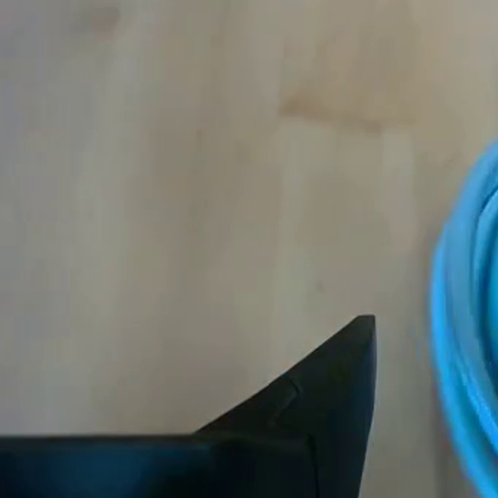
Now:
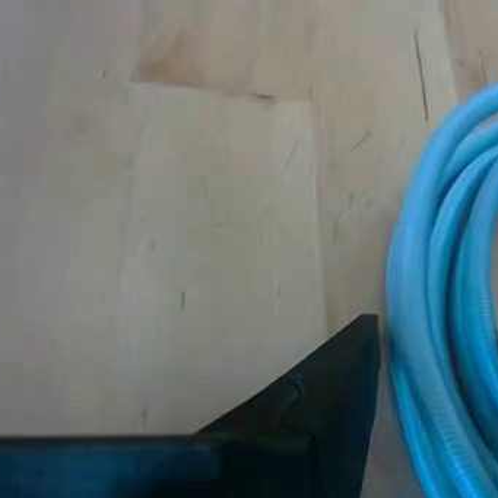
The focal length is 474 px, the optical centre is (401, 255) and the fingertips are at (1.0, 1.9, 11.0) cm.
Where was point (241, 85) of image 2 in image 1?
[357, 115]
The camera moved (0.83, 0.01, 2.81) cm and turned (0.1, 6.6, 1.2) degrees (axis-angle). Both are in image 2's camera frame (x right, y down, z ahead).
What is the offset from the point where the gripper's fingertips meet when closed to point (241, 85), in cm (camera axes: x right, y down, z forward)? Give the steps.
In image 1: (357, 115)
Lens distortion: small
With the camera's turn undone = (357, 115) rotated by (-0.1, -6.6, -1.2) degrees = (298, 115)
Disparity in x = 298 - 241 = 57 px
Pixels from centre = 298 - 401 = -103 px
Depth = (focal length * move right - pixels from centre * move ahead) / disparity = (474 * 0.83 - (-103) * 2.81) / 57 = (393.42 - (-289.43)) / 57 = 682.85 / 57 = 12.0 cm
Right of the camera = (x - centre x) * depth / focal length = (241 - 401) * 12.0 / 474 = -4.1 cm
Down from the camera = (y - centre y) * depth / focal length = (85 - 255) * 12.0 / 474 = -4.3 cm
From the fingertips = (right, down, depth) - fingertips = (-4.1, -4.3, 12.0) - (1.0, 1.9, 11.0) = (-5.1, -6.2, 1.0) cm
Between the fingers? no
